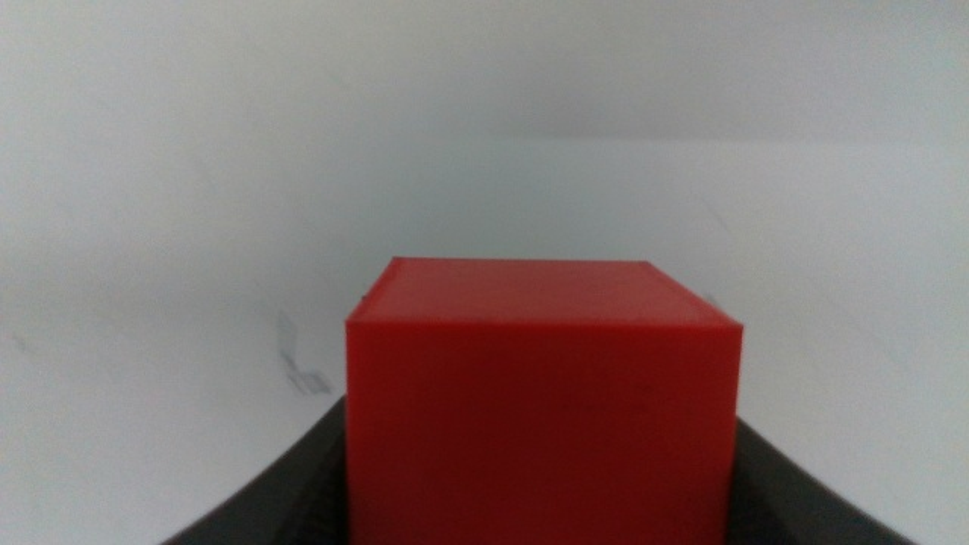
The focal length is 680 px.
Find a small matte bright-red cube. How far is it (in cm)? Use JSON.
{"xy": [541, 401], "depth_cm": 9.2}
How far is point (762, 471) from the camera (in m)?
0.090
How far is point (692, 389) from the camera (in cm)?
9.4
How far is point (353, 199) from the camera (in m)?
0.242
